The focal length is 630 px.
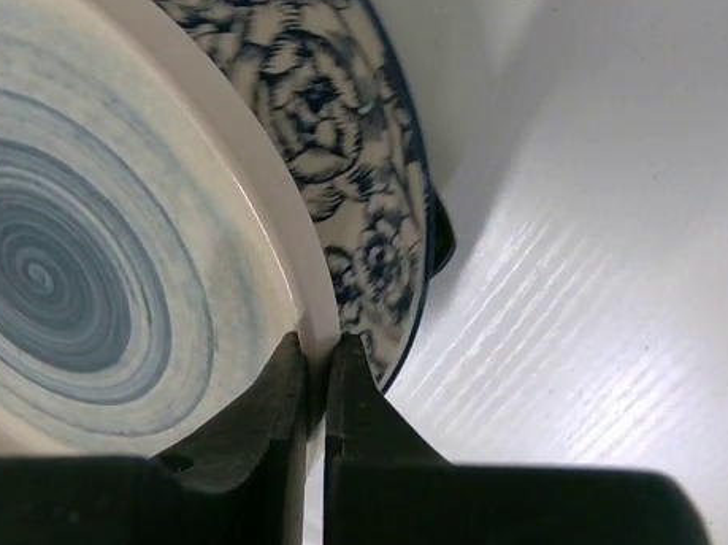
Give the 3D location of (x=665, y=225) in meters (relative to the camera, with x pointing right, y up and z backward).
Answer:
(0.092, 0.014, -0.192)

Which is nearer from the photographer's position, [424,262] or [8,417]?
[424,262]

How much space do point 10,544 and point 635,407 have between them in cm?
22.3

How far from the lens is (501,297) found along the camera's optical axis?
0.718 ft

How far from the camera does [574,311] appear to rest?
0.212 meters

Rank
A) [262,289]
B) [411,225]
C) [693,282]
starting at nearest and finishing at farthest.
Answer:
[262,289] → [411,225] → [693,282]

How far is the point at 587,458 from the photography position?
0.234m

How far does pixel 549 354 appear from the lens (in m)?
0.222

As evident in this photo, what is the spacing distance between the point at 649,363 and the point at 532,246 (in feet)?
0.186

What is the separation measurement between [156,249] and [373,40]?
0.243ft

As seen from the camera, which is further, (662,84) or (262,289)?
(662,84)

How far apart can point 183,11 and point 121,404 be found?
0.391ft

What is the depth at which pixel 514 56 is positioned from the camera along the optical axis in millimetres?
186

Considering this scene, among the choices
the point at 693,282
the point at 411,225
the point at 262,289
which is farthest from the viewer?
the point at 693,282

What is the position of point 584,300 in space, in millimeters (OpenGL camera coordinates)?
(74, -9, -210)

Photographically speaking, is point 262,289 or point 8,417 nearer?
point 262,289

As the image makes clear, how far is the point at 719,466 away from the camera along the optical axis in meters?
0.219

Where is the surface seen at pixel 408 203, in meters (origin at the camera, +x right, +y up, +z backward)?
(0.012, 0.019, -0.168)

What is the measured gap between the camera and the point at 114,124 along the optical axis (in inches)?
5.40

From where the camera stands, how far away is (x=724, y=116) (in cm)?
17.5

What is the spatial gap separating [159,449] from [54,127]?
100 mm

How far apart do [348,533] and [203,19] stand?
178 millimetres

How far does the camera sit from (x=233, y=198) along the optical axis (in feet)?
0.426
